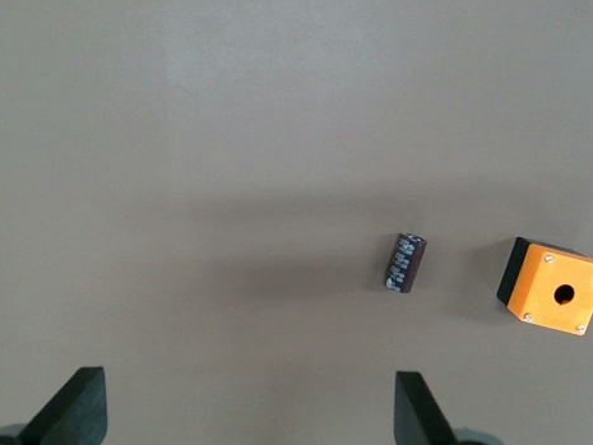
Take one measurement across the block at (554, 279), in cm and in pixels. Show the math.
Physical size ≈ 8.4 cm
Edges: (538, 325), (565, 249)
Apparent size = √((565 - 538)² + (325 - 249)²) = 81 px
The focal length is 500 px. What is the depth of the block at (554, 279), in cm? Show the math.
Depth = focal length × physical size / apparent size = 500 × 8.4 / 81 = 51.9 cm
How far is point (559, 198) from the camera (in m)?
0.55
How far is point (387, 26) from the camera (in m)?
0.52
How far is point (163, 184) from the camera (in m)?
0.55
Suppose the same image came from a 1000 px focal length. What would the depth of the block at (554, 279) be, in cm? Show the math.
Depth = focal length × physical size / apparent size = 1000 × 8.4 / 81 = 103.7 cm
